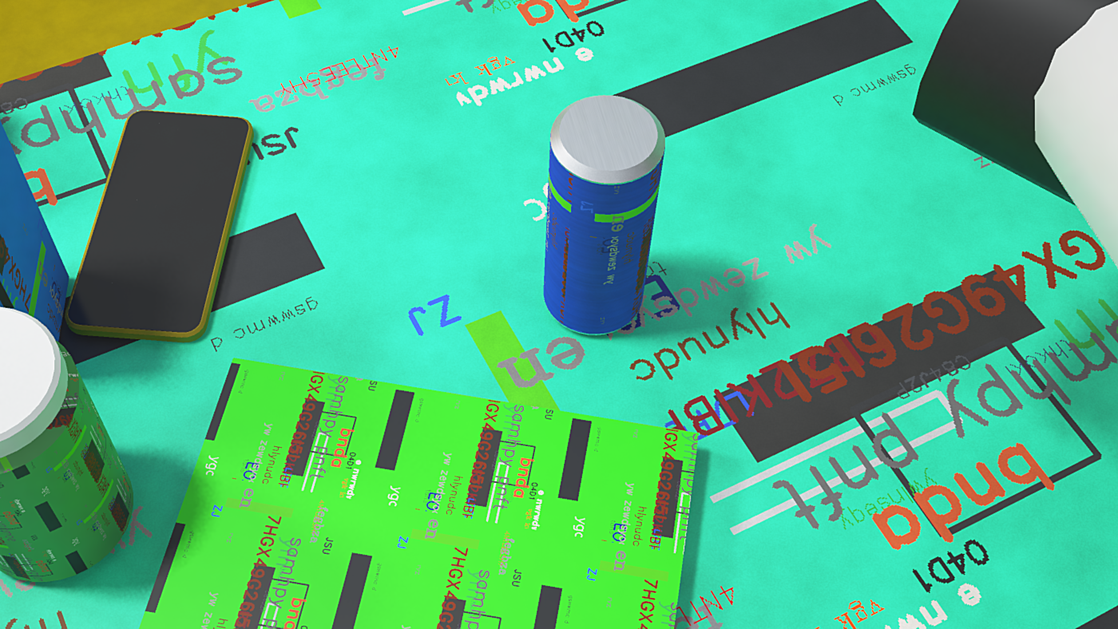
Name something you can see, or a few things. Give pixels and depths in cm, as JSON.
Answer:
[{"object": "phone", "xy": [161, 227], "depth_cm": 76.4}]

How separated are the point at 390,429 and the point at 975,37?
0.337m

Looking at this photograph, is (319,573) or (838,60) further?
(838,60)

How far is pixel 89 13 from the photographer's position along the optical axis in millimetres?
2005

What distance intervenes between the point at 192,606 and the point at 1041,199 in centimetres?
51.0

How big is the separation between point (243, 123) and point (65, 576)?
0.281 metres

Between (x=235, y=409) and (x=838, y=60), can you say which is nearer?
(x=235, y=409)

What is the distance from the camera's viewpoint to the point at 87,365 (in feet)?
2.377

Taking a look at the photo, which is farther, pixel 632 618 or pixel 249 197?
pixel 249 197

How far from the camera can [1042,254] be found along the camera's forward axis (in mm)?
785

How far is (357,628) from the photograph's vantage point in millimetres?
634

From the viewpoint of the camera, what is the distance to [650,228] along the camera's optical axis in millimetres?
688

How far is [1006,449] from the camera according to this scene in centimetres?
71.6

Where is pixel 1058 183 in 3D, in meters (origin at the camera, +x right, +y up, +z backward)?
(0.181, 0.047, -0.514)

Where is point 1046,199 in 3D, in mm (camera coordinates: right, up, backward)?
(278, 66, -807)

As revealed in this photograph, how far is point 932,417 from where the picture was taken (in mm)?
725

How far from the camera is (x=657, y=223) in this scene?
31.02 inches

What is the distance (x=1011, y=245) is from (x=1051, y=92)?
0.323 m
